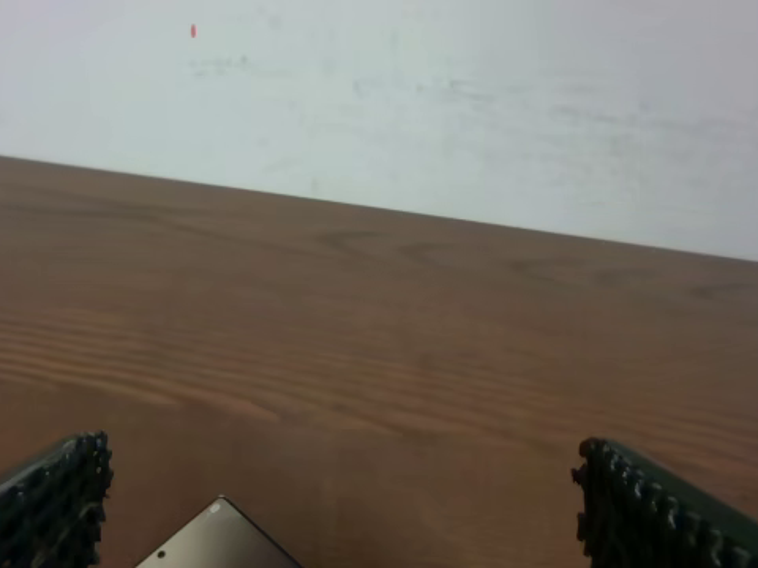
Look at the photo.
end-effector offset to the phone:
Left 6.5 centimetres, then down 14.7 centimetres, then forward 9.5 centimetres
